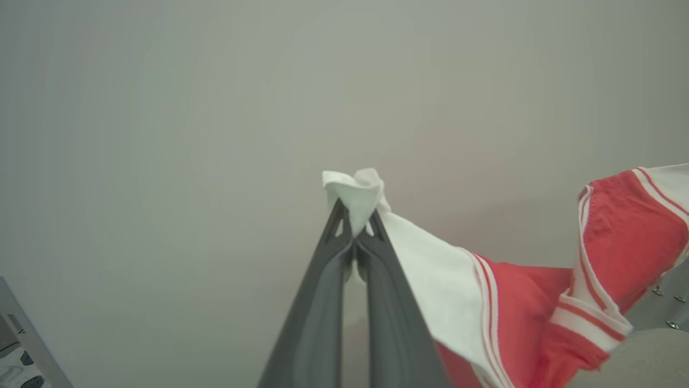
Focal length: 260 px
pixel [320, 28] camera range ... 0.243 meters
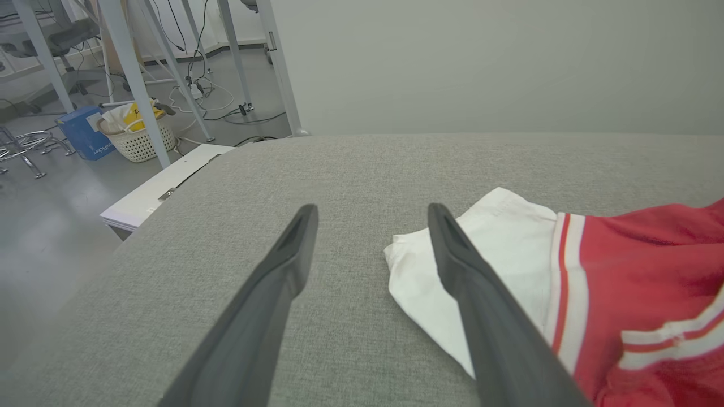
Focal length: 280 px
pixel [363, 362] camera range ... 0.152 meters
